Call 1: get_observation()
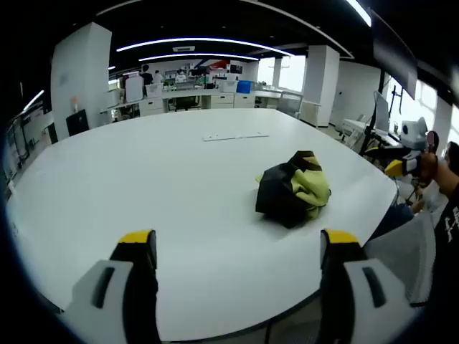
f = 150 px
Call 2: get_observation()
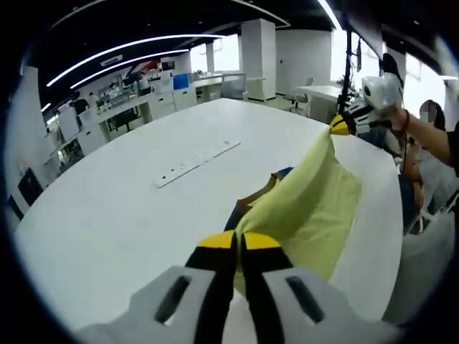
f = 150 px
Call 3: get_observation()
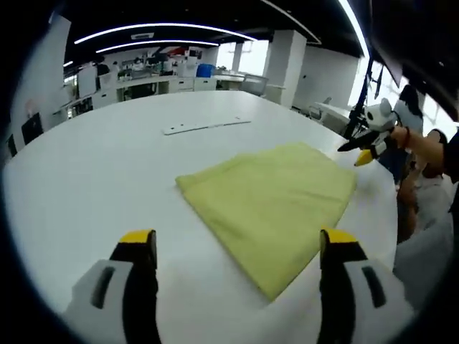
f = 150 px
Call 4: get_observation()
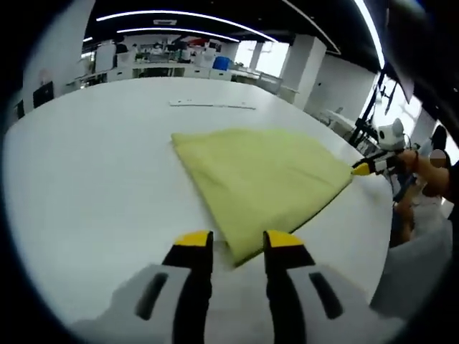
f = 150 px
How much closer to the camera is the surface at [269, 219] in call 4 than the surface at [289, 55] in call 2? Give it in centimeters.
357.8
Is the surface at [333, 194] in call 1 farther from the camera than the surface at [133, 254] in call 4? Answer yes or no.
yes
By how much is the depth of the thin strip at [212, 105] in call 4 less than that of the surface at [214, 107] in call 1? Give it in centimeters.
193.3
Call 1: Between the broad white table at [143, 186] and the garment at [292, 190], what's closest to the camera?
garment
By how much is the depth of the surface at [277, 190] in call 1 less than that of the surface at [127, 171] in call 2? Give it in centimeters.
14.2
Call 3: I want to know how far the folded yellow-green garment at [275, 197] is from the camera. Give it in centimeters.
23.3
